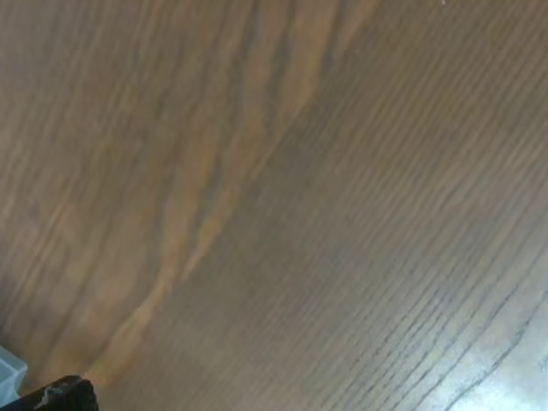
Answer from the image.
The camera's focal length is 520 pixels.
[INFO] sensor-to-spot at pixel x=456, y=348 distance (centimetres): 27
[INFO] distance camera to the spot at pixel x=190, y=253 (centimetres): 31
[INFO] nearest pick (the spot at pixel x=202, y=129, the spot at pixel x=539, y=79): spot at pixel x=539, y=79
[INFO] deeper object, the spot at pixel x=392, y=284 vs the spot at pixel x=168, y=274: spot at pixel x=168, y=274
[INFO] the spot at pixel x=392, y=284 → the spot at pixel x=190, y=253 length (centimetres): 12
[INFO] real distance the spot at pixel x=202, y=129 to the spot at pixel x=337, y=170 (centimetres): 8
